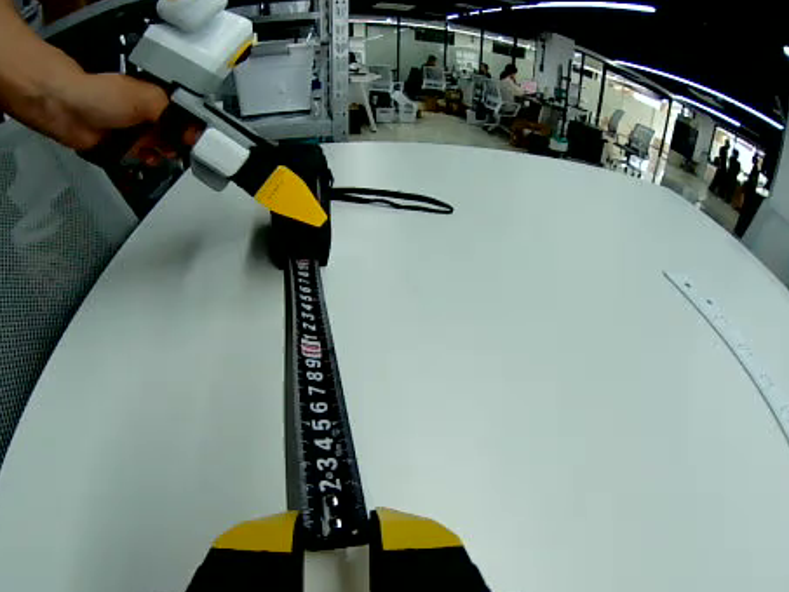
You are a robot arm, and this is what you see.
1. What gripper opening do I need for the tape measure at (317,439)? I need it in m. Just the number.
0.025
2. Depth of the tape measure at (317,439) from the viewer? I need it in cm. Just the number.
14.4
